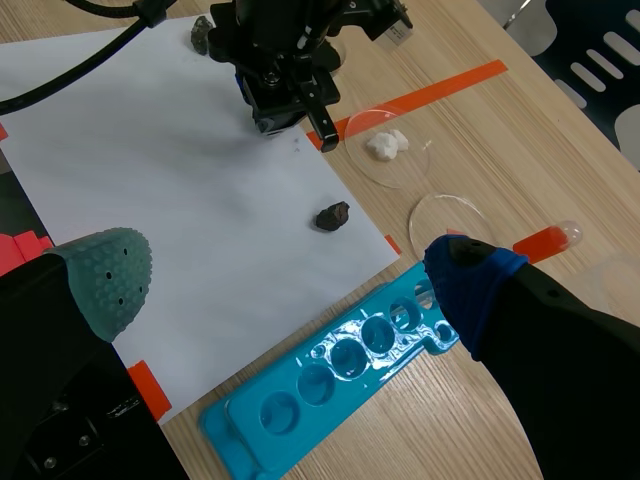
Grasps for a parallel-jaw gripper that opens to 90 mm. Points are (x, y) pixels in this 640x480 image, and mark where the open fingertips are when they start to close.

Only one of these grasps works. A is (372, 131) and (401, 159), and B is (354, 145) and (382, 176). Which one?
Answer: A

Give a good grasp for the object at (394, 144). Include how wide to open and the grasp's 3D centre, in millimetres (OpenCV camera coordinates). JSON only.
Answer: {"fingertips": [[370, 128], [405, 163]], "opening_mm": 48, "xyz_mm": [58, -88, 374]}

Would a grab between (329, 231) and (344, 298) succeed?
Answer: No

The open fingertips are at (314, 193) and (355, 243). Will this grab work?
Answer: Yes

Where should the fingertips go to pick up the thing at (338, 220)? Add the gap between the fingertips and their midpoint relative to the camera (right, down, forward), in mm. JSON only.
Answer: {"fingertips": [[326, 200], [334, 242]], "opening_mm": 38, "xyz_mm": [3, -14, 318]}

